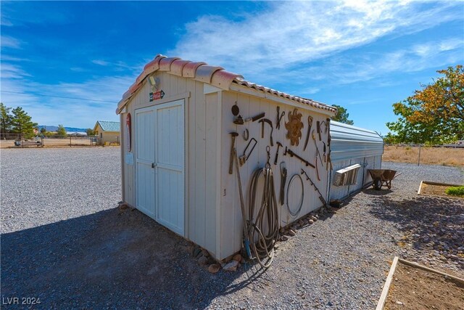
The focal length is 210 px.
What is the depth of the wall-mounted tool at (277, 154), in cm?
343.5
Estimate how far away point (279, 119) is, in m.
3.383
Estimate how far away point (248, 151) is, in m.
2.916
